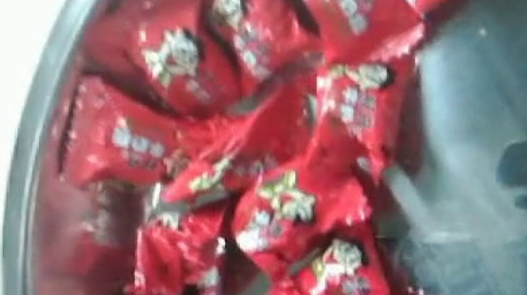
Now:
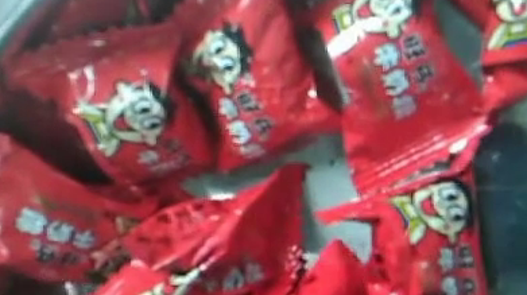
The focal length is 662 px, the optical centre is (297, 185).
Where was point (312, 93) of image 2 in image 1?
[294, 23]
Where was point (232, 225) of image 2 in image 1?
[249, 125]
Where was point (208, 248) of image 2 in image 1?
[234, 142]
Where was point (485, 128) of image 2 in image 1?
[422, 31]
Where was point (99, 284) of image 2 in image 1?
[171, 182]
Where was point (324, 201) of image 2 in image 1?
[320, 106]
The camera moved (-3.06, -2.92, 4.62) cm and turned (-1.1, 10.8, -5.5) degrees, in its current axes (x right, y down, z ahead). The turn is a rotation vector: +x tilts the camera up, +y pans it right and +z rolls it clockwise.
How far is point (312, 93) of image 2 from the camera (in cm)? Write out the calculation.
In image 1: (294, 23)
Lens distortion: small
Without the rotation = (294, 23) rotated by (1.1, -10.8, 5.5) degrees = (184, 1)
Parallax in x = 184 - 312 = -128 px
Pixels from centre = 184 - 297 = -113 px
Depth = (focal length × move right - pixels from centre × move ahead) / parallax = (662 × (-3.06) - (-113) × 4.62) / (-128) = (-2025.72 - (-522.06)) / (-128) = -1503.66 / (-128) = 11.7 cm
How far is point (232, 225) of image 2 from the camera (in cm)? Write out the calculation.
In image 1: (249, 125)
Lens distortion: small
Without the rotation = (249, 125) rotated by (1.1, -10.8, 5.5) degrees = (127, 99)
Parallax in y = 99 - 225 = -126 px
Pixels from centre = 99 - 185 = -86 px
Depth = (focal length × move down - pixels from centre × move ahead) / parallax = (662 × (-2.92) - (-86) × 4.62) / (-126) = (-1933.04 - (-397.32)) / (-126) = -1535.72 / (-126) = 12.2 cm
